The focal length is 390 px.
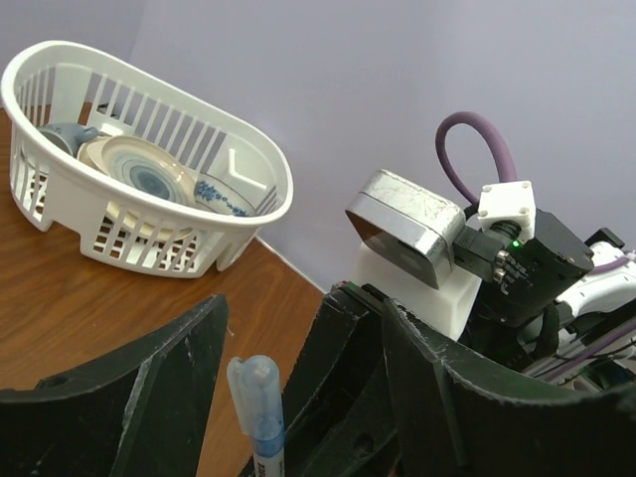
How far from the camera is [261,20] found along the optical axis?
2.228 ft

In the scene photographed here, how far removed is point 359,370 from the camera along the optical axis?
17.8cm

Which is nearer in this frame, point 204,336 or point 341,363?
point 204,336

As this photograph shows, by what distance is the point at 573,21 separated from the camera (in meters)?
0.528

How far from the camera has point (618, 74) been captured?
1.753 ft

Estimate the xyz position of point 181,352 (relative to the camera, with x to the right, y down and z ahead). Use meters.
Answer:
(-0.037, 0.029, 0.100)

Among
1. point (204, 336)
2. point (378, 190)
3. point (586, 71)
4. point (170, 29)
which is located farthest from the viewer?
point (170, 29)

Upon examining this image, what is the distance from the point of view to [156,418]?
0.281 feet

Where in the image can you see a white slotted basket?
(129, 238)

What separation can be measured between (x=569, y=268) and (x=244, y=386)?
0.169 metres

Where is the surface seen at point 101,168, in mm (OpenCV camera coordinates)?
(-318, -105, 549)

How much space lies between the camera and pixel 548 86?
56.8 centimetres

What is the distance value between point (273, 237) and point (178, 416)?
75.2 cm

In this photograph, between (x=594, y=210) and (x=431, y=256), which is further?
(x=594, y=210)

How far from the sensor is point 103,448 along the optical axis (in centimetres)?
6.5

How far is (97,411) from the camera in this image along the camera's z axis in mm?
63

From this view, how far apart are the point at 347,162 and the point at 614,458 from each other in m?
0.710

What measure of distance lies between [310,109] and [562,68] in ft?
1.320
